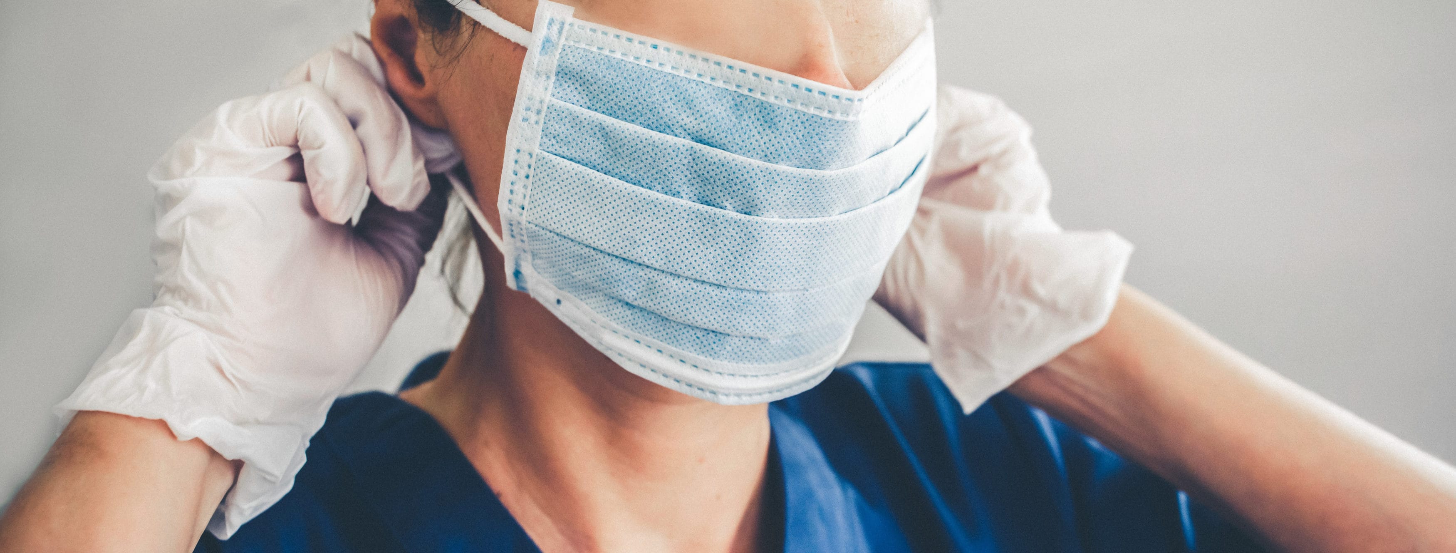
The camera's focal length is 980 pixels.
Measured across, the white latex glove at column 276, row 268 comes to 88 mm.
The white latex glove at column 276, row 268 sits 335 mm from the camera.
